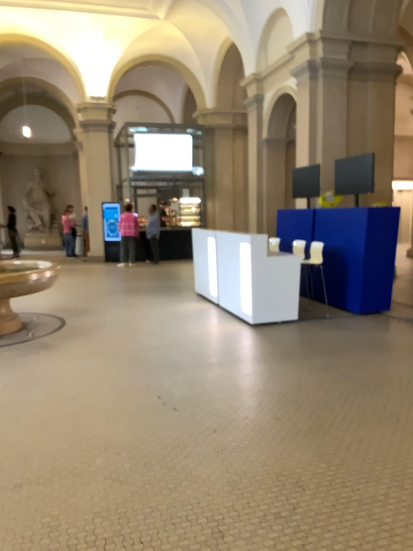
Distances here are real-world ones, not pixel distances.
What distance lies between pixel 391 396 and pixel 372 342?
54.3 inches

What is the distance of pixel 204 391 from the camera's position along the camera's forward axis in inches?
147

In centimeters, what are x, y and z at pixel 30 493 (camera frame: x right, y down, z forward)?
(-93, 115, 244)

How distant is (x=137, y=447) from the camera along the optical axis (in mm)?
2877

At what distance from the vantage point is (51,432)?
3.11 m

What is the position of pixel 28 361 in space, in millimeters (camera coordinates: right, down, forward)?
(-1773, 867, 4586)

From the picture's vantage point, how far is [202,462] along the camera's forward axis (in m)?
2.68

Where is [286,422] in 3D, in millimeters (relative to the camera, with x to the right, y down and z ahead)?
(537, 1009, 3166)

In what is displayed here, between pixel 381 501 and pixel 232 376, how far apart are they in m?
1.89

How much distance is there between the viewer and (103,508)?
2289 mm

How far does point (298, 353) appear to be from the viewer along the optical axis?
4.66 meters

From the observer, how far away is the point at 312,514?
220cm

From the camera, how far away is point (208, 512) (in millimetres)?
2242

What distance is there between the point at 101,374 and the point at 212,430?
149cm

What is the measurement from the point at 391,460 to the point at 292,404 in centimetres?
90

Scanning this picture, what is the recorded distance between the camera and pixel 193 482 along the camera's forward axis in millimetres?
2494
